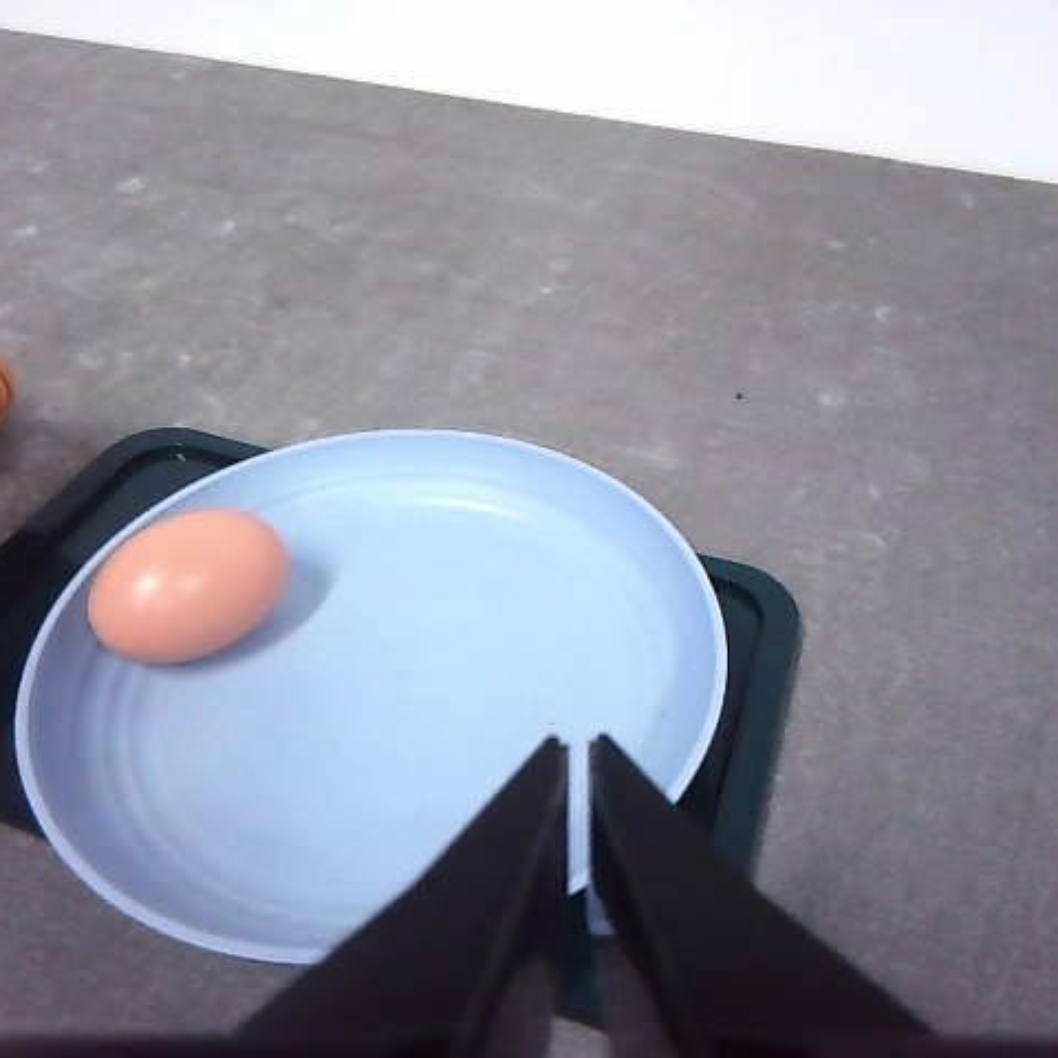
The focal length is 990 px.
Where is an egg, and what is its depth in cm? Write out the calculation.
Position in the image: (195, 578)
Edge pixels: (156, 523), (219, 649)
Size in the image = sqrt((219 - 156)**2 + (649 - 523)**2) = 141 px
Actual size ~ 4.2 cm
Depth = focal length * actual size / size in the image = 990 * 4.2 / 141 = 29.5 cm
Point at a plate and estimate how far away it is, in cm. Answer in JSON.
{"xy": [490, 596], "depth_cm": 33.4}
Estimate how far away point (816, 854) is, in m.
0.281
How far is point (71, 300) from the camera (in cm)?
48.1
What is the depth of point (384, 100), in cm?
68.1
